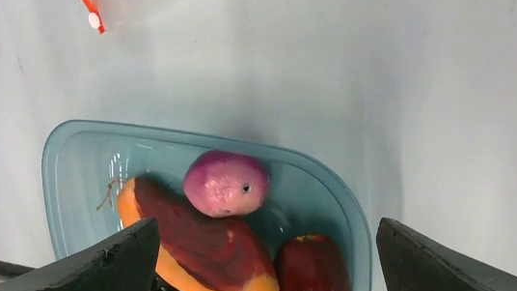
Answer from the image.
Can you tell which is nearer the fingertips, the tub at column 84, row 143 or the onion?
=> It would be the onion.
